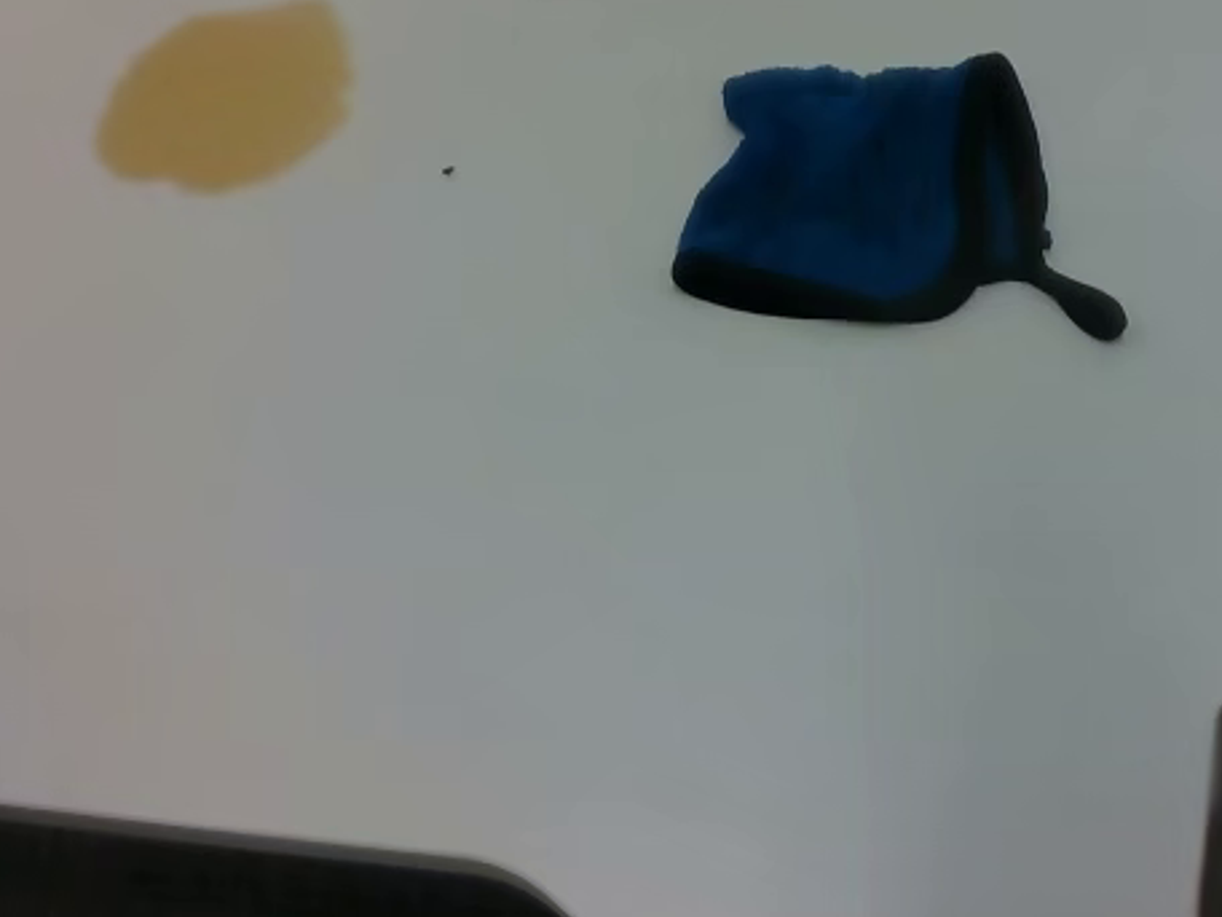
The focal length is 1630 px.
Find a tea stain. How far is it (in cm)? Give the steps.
Pixel: (223, 92)
Opposite edges: (101, 119), (353, 81)
Span in the image = sqrt((353 - 101)**2 + (119 - 81)**2) = 255 px
Physical span ~ 9.2 cm
Distance = focal length * physical span / span in the image = 1630 * 9.2 / 255 = 58.8 cm
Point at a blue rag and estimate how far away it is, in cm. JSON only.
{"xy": [866, 197], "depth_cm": 58.0}
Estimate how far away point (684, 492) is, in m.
0.522
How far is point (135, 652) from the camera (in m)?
0.496
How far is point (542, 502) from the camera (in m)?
0.521
